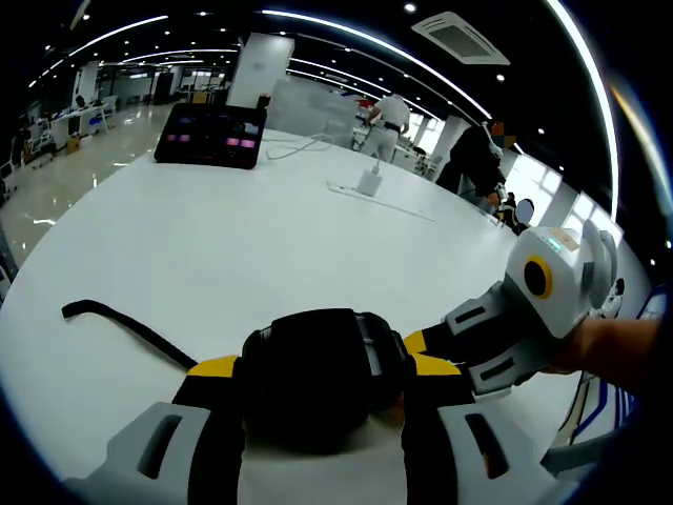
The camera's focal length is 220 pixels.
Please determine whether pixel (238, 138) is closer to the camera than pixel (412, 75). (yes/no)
Yes.

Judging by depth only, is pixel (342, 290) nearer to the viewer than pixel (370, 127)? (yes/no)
Yes.

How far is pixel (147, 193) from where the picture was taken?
Approximately 25.8 cm.

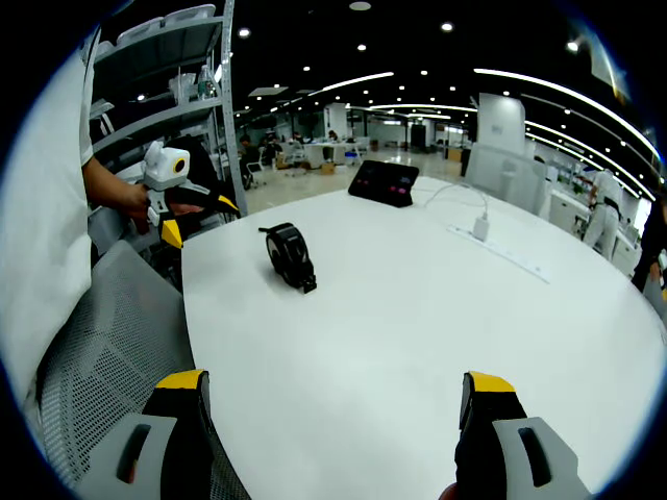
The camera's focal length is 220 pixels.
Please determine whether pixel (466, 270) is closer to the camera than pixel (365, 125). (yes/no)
Yes.

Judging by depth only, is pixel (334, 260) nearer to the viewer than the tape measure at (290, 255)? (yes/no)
No.

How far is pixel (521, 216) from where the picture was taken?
Approximately 61.2 cm.

